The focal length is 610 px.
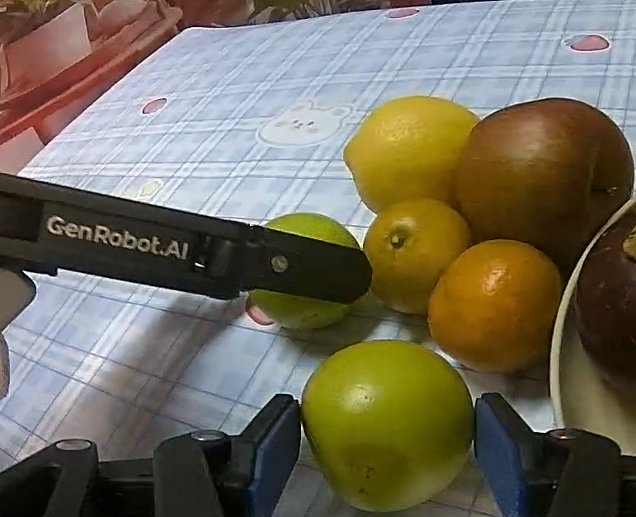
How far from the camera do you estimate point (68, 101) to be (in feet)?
2.99

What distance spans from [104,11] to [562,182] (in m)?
0.90

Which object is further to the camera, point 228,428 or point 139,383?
point 139,383

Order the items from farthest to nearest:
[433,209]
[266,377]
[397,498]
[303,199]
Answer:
[303,199], [266,377], [433,209], [397,498]

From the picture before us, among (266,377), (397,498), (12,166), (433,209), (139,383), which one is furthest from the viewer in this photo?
(12,166)

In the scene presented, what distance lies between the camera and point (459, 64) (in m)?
0.37

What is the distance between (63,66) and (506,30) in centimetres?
74.2

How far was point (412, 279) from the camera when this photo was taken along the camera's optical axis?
21.2 centimetres

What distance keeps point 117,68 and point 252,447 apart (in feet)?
3.14

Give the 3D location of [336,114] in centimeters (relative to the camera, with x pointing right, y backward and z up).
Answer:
(1.1, -37.8, 9.0)

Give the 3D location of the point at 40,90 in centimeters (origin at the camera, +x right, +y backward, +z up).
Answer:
(-44.4, -87.9, 26.1)

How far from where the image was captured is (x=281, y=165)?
0.35 m

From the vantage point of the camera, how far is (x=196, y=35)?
64.0cm

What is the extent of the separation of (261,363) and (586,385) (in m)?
0.13

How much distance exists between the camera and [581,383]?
16.6 cm

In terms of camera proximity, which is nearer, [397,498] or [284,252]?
[397,498]

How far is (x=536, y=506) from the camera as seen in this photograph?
0.09 m

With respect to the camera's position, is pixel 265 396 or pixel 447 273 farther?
pixel 265 396

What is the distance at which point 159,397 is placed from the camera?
25.4cm

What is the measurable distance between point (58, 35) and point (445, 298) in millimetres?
881

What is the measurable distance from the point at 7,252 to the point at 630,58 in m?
0.33

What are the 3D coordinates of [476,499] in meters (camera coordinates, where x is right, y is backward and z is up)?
(0.046, -0.171, -0.073)

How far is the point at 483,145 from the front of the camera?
8.24 inches
